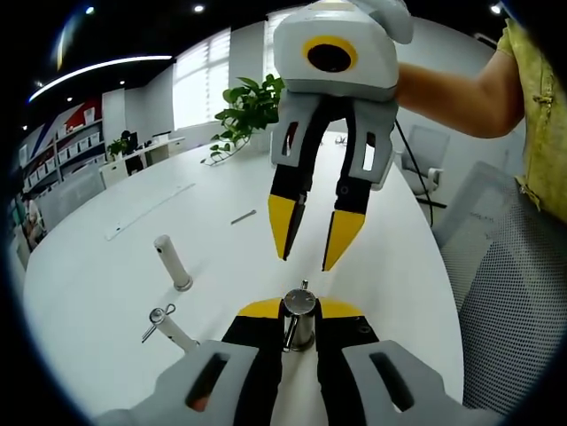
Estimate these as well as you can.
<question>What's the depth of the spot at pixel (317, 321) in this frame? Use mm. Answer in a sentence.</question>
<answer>The camera is separated from the spot at pixel (317, 321) by 84 millimetres.</answer>
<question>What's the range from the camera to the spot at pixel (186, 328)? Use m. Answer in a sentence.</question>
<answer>In camera coordinates, the spot at pixel (186, 328) has a depth of 0.132 metres.</answer>
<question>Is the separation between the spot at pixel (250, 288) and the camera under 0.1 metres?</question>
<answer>no</answer>
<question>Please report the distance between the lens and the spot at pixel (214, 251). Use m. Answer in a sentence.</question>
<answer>The camera sees the spot at pixel (214, 251) at a depth of 0.232 metres.</answer>
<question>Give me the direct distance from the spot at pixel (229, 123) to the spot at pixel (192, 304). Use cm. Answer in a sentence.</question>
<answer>Taking depth into account, the spot at pixel (229, 123) and the spot at pixel (192, 304) are 69.7 centimetres apart.</answer>
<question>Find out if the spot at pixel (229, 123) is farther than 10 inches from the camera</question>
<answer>yes</answer>
